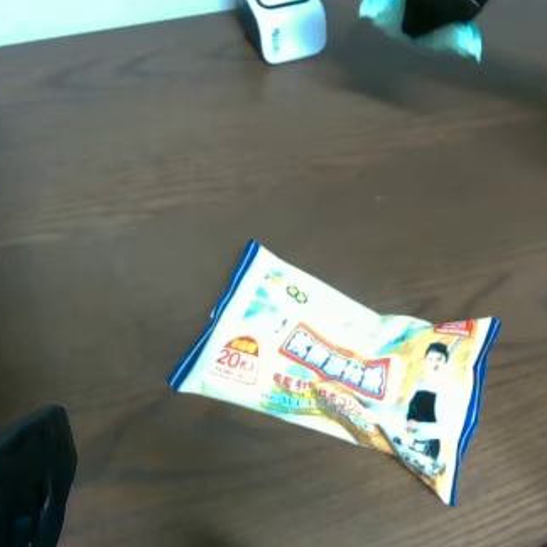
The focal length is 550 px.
[request] How far from the tips of my gripper is the teal packet?
A) 1.053 meters B) 0.444 meters C) 1.622 meters D) 0.683 meters
[reply] B
[request] Going 0.4 meters along the direction the fingers point: short of the yellow snack bag at (365, 375) still?
A) No B) Yes
[reply] A
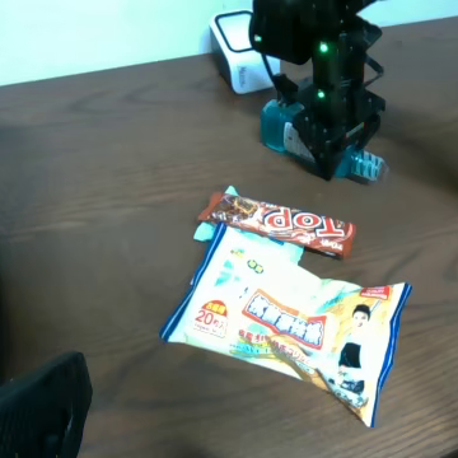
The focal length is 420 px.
[request] How far from the tips of my gripper is the snack bag at (307, 325)?
A) 1.661 meters B) 0.951 meters C) 0.312 meters D) 0.545 meters
[reply] C
